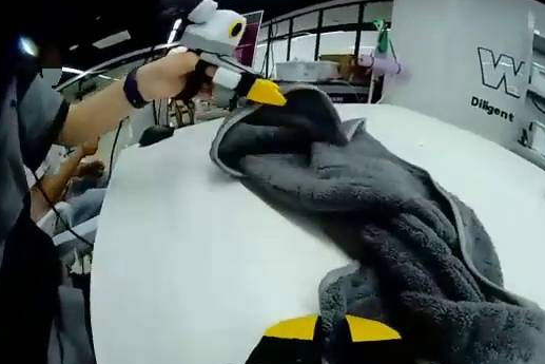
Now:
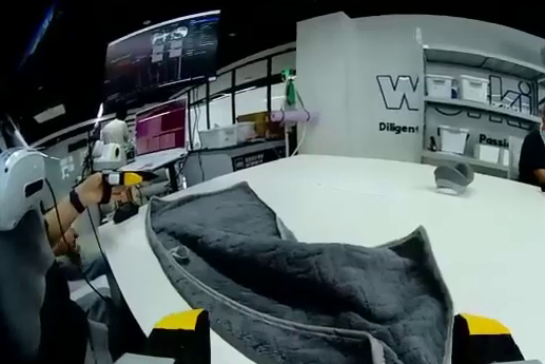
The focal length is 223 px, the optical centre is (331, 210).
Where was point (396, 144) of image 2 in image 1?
[487, 124]
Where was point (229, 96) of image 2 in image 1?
[314, 36]
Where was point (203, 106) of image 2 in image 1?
[285, 41]
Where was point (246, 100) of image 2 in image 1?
[329, 42]
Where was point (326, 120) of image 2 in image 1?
[417, 78]
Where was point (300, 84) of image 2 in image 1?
[394, 37]
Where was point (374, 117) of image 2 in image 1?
[468, 89]
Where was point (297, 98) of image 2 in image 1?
[390, 48]
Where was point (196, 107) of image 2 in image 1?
[277, 41]
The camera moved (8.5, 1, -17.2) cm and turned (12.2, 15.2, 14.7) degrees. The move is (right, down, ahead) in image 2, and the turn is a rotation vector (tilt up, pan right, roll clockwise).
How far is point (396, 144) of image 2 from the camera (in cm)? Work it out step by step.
In image 1: (487, 124)
Lens distortion: too large to triangulate
Depth: about 262.9 cm
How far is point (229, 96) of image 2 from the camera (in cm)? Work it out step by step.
In image 1: (314, 36)
Lens distortion: too large to triangulate
Depth: about 388.7 cm
